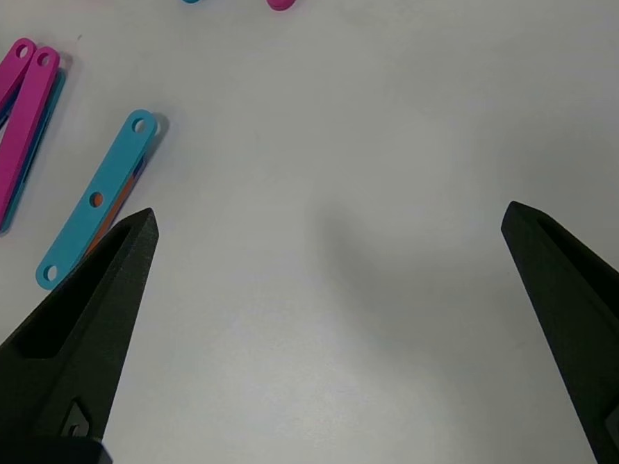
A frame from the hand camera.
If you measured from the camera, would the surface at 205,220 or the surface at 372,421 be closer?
surface at 372,421
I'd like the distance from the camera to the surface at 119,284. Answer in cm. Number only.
9.9
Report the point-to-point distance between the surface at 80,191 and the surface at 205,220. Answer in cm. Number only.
8.9
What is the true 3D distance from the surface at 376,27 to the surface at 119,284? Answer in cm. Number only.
21.4
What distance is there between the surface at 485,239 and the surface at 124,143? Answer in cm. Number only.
20.5
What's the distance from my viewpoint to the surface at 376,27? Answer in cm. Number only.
25.3
